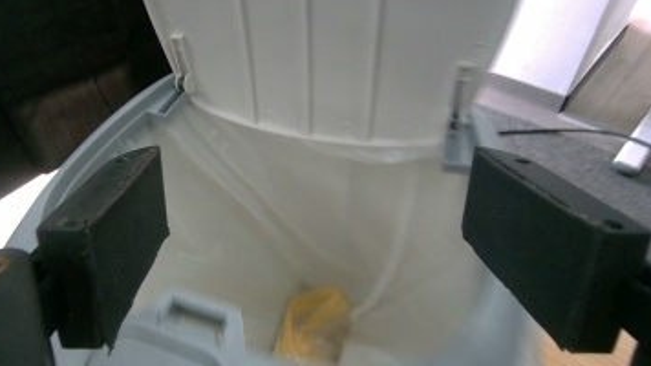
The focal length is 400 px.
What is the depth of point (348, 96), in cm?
19.8
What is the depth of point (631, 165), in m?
1.241
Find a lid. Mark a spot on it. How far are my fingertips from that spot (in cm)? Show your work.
Where the fingertips would meet: at (310, 169), depth: about 11.2 cm
Lid: at (324, 21), depth: about 17.7 cm
Ahead = object depth - fingertip depth = 17.7 - 11.2 = 6.5 cm
Right of the fingertips: about 1.1 cm
Down from the fingertips: about -6.2 cm
Straight-line distance = sqrt(ahead^2 + right^2 + down^2) = sqrt(6.5^2 + 1.1^2 + (-6.2)^2) = 9.0 cm
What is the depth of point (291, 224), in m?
0.281
